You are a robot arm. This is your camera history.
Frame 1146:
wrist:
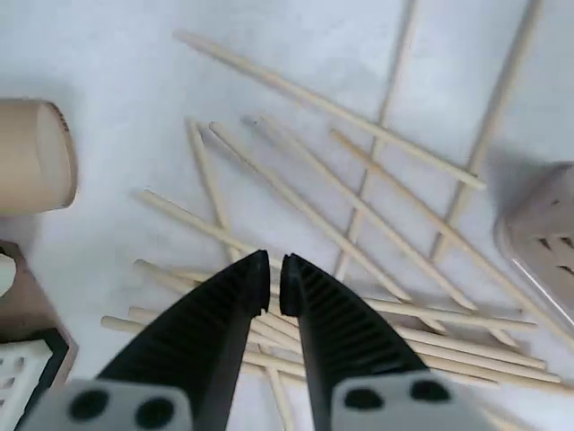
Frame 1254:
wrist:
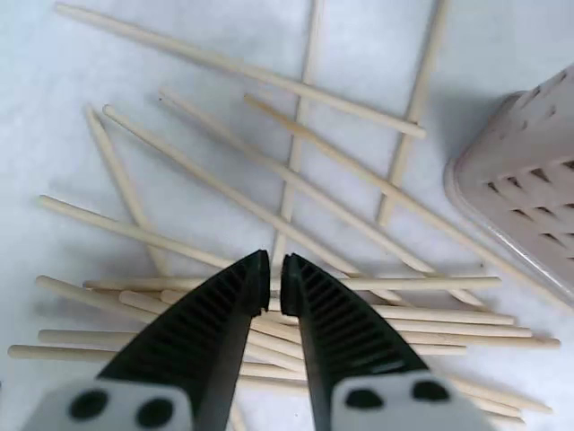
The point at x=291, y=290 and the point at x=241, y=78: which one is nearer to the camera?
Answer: The point at x=291, y=290
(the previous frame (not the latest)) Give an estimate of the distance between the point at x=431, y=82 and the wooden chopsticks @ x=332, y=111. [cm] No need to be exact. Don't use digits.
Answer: Six centimetres
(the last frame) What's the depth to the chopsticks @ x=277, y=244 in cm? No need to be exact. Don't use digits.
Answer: Twenty centimetres
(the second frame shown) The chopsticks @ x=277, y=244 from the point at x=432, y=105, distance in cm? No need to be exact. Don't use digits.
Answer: Eleven centimetres
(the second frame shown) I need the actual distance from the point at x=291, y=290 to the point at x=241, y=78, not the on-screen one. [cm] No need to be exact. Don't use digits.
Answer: Twelve centimetres
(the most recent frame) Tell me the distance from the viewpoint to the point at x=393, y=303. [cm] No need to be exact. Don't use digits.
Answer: Twenty centimetres
